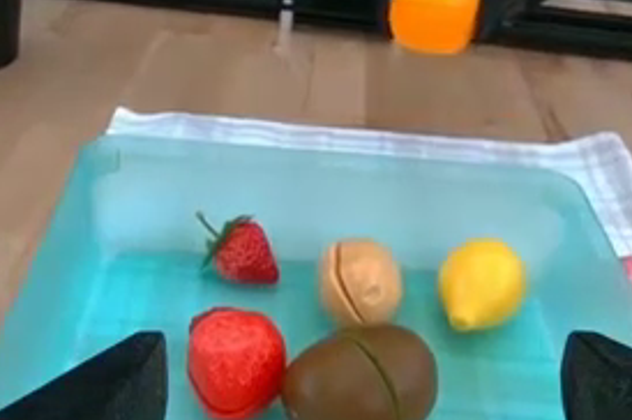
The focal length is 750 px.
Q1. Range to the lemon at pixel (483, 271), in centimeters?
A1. About 36.6 cm.

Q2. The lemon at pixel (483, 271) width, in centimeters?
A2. About 4.3 cm.

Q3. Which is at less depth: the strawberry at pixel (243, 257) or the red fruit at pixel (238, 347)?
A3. The red fruit.

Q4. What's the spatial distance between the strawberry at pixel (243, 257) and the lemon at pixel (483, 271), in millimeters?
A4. About 121 mm.

